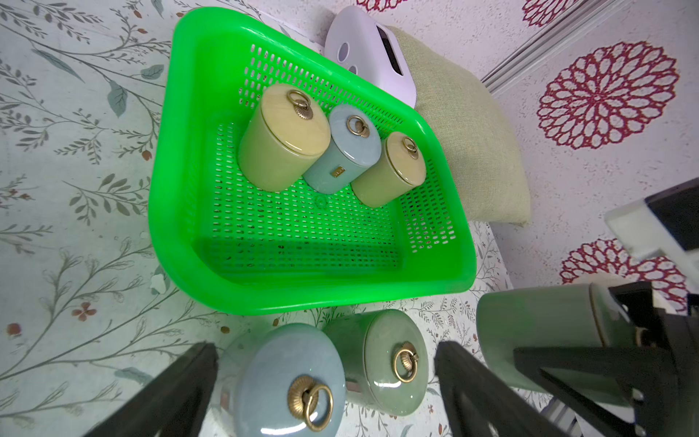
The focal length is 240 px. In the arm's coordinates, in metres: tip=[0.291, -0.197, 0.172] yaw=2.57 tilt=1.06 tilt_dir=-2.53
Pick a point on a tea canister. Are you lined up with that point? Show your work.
Tea canister: pixel (285, 140)
Where the gripper would land if it went straight down: (259, 352)
Gap right in the picture: about 0.001 m
Gap up in the picture: about 0.163 m
Picture right, in the arm's axes = (cos(yaw), sin(yaw)) = (cos(2.57), sin(2.57)) = (-0.841, 0.541)
Picture up, in the arm's axes = (-sin(yaw), cos(yaw)) = (-0.541, -0.841)
Move = gap right * picture right + gap up * picture up = 0.001 * (-0.841, 0.541) + 0.163 * (-0.541, -0.841) = (-0.089, -0.137) m
Goal = tip + move = (0.291, -0.197) + (-0.089, -0.137) = (0.202, -0.334) m
Length of the move = sqrt((-0.089)^2 + (-0.137)^2) = 0.163 m
Lined up (within 0.02 m)? 0.163 >= 0.02, so no
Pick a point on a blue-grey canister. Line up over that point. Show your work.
Blue-grey canister: pixel (277, 393)
Where the gripper would land if it went straight down: (259, 352)
Gap right in the picture: about 0.012 m
Gap up in the picture: about -0.021 m
Picture right, in the arm's axes = (cos(yaw), sin(yaw)) = (cos(2.57), sin(2.57)) = (-0.841, 0.541)
Picture up, in the arm's axes = (-sin(yaw), cos(yaw)) = (-0.541, -0.841)
Move = gap right * picture right + gap up * picture up = 0.012 * (-0.841, 0.541) + (-0.021) * (-0.541, -0.841) = (0.001, 0.024) m
Goal = tip + move = (0.291, -0.197) + (0.001, 0.024) = (0.292, -0.173) m
Length of the move = sqrt(0.001^2 + 0.024^2) = 0.024 m
Lined up before the move (within 0.02 m)? 0.024 >= 0.02, so no
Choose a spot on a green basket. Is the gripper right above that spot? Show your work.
Green basket: pixel (256, 251)
Where the gripper would land if it went straight down: (259, 352)
Gap right in the picture: about 0.011 m
Gap up in the picture: about 0.089 m
Picture right, in the arm's axes = (cos(yaw), sin(yaw)) = (cos(2.57), sin(2.57)) = (-0.841, 0.541)
Picture up, in the arm's axes = (-sin(yaw), cos(yaw)) = (-0.541, -0.841)
Move = gap right * picture right + gap up * picture up = 0.011 * (-0.841, 0.541) + 0.089 * (-0.541, -0.841) = (-0.057, -0.069) m
Goal = tip + move = (0.291, -0.197) + (-0.057, -0.069) = (0.234, -0.266) m
Length of the move = sqrt((-0.057)^2 + (-0.069)^2) = 0.089 m
Lined up (within 0.02 m)? 0.089 >= 0.02, so no
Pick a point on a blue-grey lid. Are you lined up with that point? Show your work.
Blue-grey lid: pixel (358, 148)
Where the gripper would land if it went straight down: (259, 352)
Gap right in the picture: about 0.086 m
Gap up in the picture: about 0.194 m
Picture right, in the arm's axes = (cos(yaw), sin(yaw)) = (cos(2.57), sin(2.57)) = (-0.841, 0.541)
Picture up, in the arm's axes = (-sin(yaw), cos(yaw)) = (-0.541, -0.841)
Move = gap right * picture right + gap up * picture up = 0.086 * (-0.841, 0.541) + 0.194 * (-0.541, -0.841) = (-0.177, -0.117) m
Goal = tip + move = (0.291, -0.197) + (-0.177, -0.117) = (0.114, -0.314) m
Length of the move = sqrt((-0.177)^2 + (-0.117)^2) = 0.212 m
Lined up (within 0.02 m)? 0.212 >= 0.02, so no
